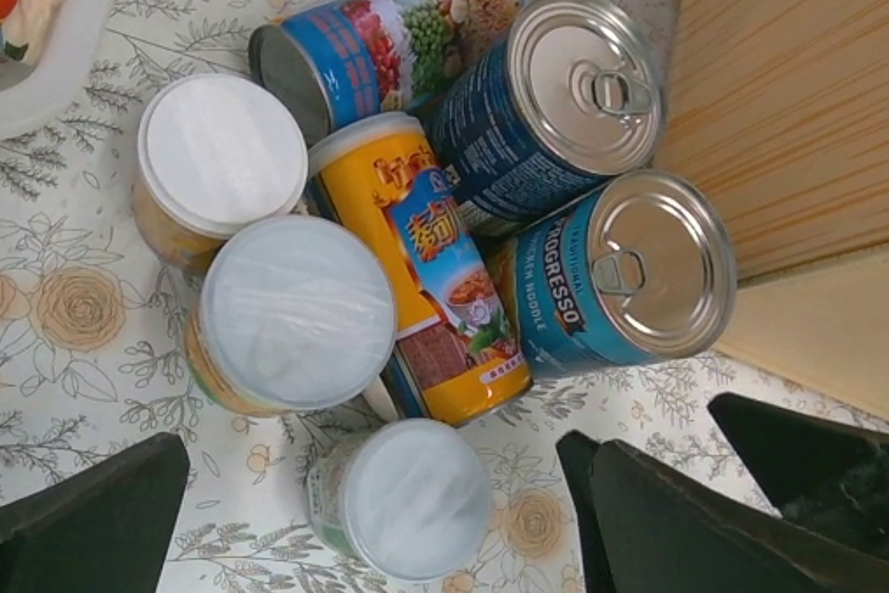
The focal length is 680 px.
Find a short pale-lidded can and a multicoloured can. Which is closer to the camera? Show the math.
Short pale-lidded can: at (403, 499), depth ~ 28.0 cm
Multicoloured can: at (394, 44), depth ~ 31.3 cm
Depths: 28.0 < 31.3
Closer to the camera: short pale-lidded can
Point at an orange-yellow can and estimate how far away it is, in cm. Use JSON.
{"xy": [429, 272], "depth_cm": 30.6}
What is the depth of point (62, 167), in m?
0.309
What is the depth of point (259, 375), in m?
0.250
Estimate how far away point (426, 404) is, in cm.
31.3
